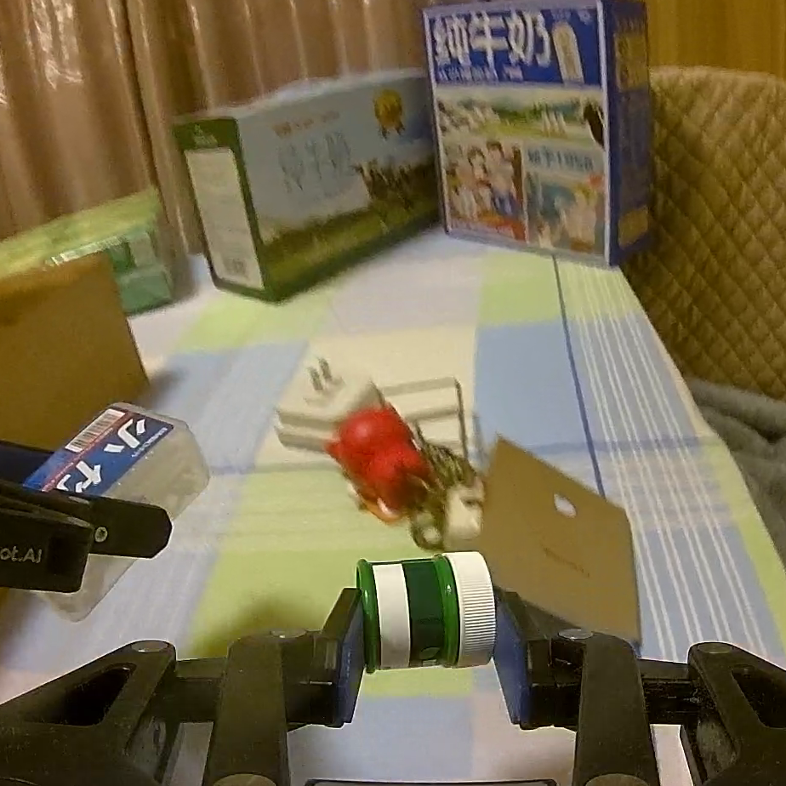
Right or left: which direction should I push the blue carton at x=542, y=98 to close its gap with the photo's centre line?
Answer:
left
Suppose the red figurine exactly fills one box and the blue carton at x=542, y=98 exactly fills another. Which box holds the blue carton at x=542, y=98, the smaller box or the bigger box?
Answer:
the bigger box
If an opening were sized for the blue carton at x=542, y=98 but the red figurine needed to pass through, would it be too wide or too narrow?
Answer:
too wide
